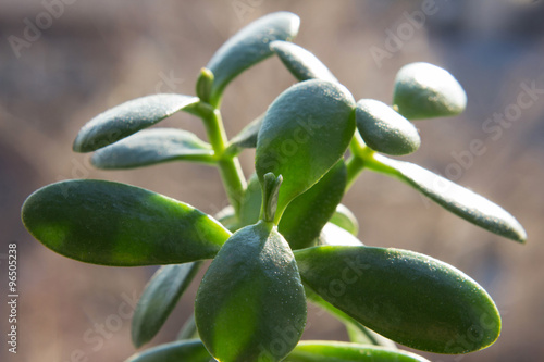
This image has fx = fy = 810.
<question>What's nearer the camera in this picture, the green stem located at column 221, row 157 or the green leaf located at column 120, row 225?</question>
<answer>the green leaf</answer>
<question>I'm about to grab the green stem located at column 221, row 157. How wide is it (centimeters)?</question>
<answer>0.4 cm</answer>
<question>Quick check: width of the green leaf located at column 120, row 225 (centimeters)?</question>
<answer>1.4 cm</answer>
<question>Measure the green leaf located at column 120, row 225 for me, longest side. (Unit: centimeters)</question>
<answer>3.5 cm</answer>
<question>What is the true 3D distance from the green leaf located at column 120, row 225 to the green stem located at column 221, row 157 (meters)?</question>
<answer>0.044 m</answer>
